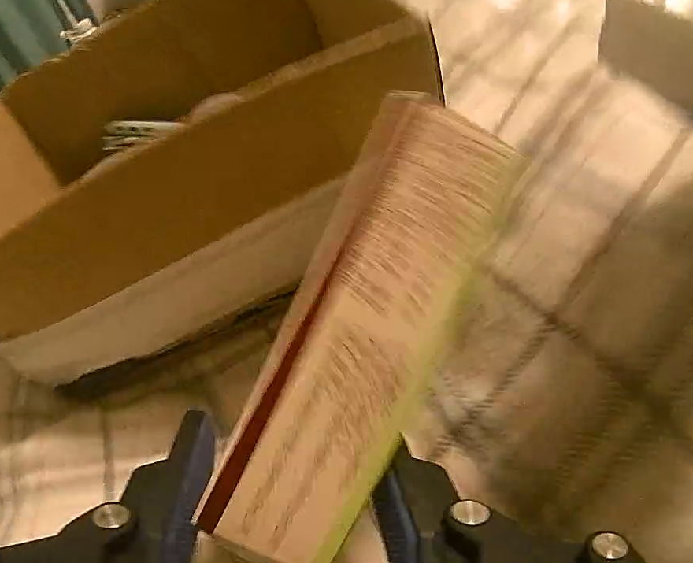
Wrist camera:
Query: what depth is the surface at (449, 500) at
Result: 8.3 cm
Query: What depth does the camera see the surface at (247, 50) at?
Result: 29.1 cm
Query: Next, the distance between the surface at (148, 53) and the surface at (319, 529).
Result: 29.2 cm
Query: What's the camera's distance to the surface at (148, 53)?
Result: 26.6 cm
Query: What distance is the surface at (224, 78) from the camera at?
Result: 29.9 cm
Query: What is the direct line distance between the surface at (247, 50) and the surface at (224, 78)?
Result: 2.5 cm
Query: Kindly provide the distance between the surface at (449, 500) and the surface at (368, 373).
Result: 2.9 cm
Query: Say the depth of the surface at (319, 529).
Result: 8.4 cm
